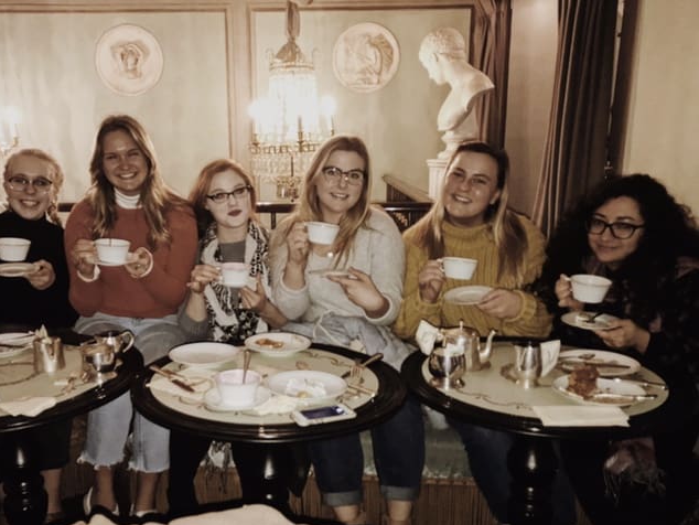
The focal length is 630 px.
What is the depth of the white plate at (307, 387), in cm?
176.1
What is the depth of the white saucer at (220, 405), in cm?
166.3
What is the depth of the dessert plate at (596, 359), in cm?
191.6
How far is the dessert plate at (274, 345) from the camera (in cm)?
208.8
